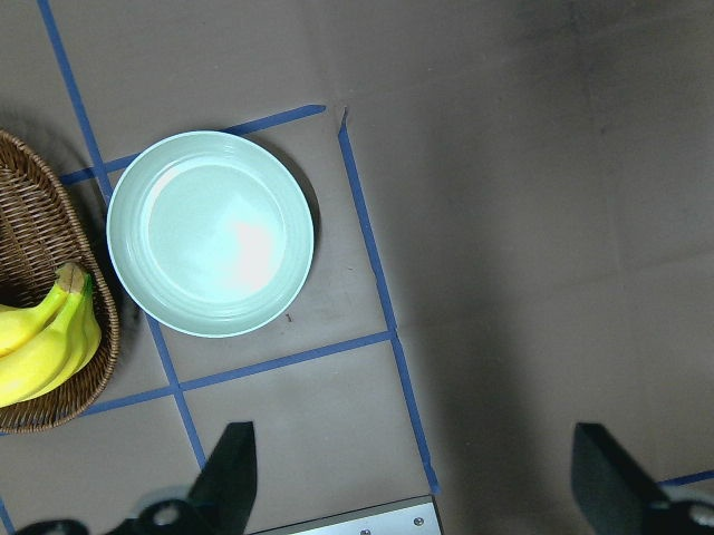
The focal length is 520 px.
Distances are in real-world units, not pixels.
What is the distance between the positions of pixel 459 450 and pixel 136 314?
36.6 centimetres

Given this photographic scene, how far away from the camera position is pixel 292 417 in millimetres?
547

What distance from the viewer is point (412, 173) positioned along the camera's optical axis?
19.83 inches

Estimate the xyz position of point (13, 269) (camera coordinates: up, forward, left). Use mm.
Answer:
(0, 514, 345)

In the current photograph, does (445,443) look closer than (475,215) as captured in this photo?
No

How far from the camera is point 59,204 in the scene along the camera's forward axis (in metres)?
0.499

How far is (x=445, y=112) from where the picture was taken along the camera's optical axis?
49.4cm

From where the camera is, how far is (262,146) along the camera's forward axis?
1.634 feet

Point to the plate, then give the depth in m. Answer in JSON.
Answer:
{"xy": [211, 233], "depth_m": 0.510}

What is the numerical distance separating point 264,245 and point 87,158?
0.189 meters

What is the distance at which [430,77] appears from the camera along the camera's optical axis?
489 mm

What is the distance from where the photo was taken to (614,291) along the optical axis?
20.72 inches

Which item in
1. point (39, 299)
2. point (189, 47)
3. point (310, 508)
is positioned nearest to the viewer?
point (189, 47)

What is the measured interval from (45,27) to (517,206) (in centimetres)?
47.8

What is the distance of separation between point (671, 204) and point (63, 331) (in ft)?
1.912

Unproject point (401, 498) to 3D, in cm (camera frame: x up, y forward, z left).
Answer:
(-25.0, 56.4, -4.5)

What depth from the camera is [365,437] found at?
0.551m

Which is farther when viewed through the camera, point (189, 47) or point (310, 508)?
point (310, 508)
